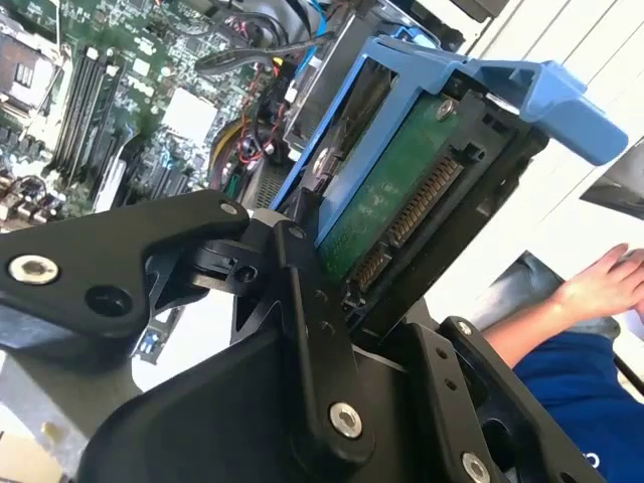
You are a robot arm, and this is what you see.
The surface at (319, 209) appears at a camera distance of 143mm.
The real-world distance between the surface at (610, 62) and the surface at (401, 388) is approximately 469mm.
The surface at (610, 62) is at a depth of 403mm.
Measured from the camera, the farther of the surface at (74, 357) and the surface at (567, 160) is the surface at (567, 160).
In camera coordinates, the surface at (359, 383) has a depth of 74mm.
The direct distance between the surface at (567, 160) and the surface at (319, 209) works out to 434mm.
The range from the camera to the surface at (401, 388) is 92mm.
